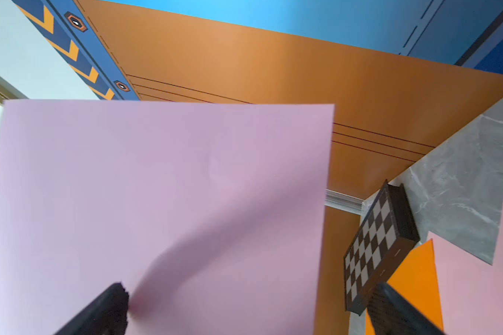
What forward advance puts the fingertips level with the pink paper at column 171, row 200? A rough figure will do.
~1 inch
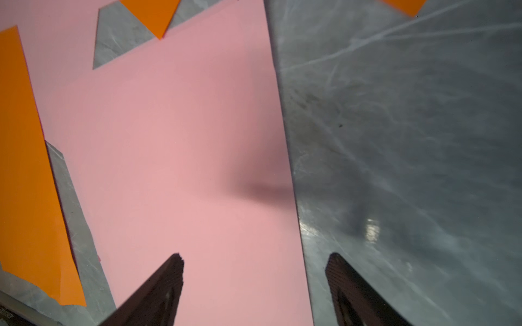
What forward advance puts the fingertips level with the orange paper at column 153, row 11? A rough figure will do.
~4 inches
